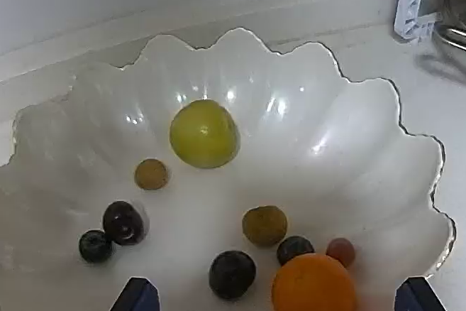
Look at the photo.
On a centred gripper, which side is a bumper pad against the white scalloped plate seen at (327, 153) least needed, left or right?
Left
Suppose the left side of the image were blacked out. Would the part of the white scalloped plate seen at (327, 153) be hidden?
No
